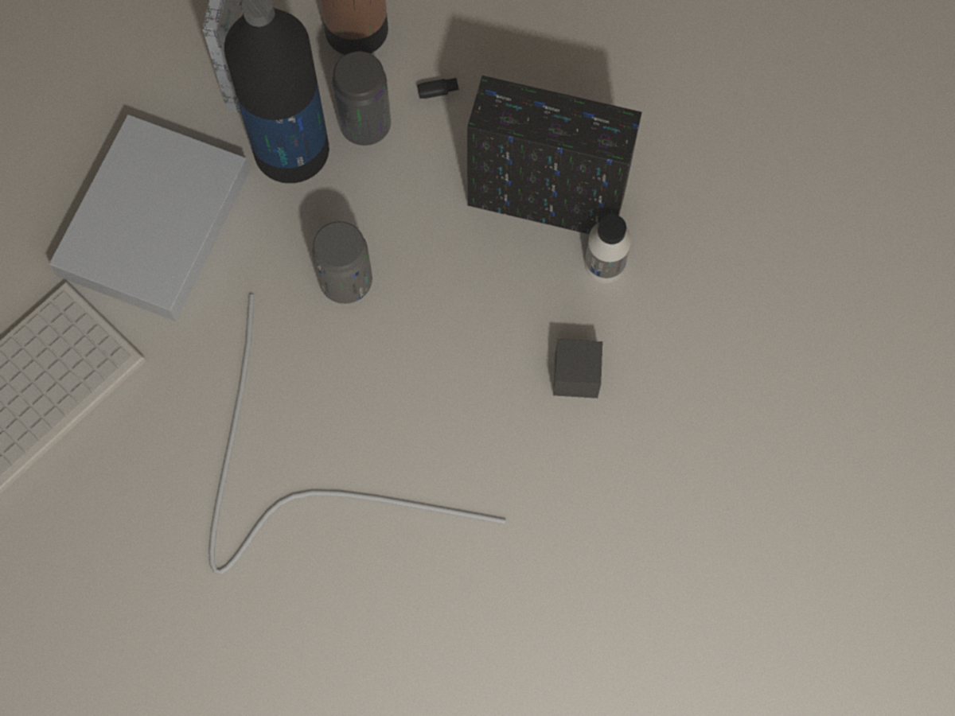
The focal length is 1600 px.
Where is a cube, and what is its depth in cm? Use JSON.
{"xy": [578, 368], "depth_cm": 170.9}
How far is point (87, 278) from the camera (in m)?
1.757
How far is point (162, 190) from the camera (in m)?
1.792
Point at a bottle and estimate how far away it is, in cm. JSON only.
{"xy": [278, 91], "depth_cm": 163.3}
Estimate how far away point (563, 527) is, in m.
1.702
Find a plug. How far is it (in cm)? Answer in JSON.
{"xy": [437, 87], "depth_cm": 186.0}
